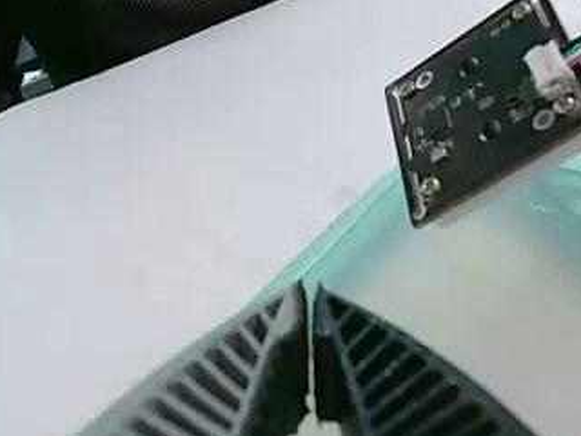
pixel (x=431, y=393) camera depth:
10.5 centimeters.
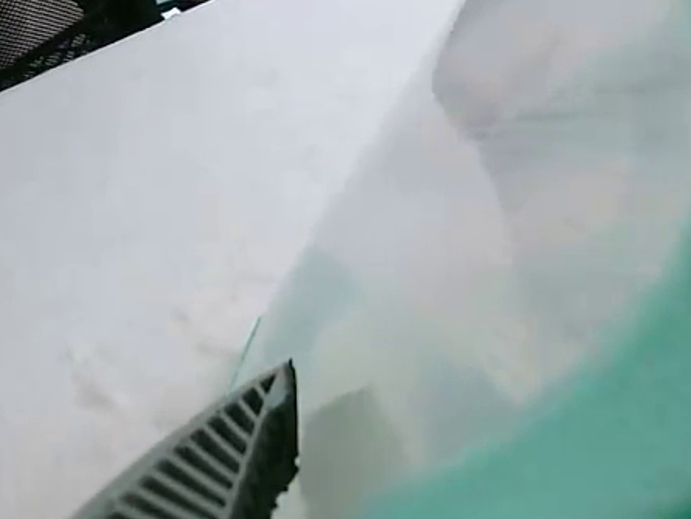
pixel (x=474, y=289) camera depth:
25.0 centimeters.
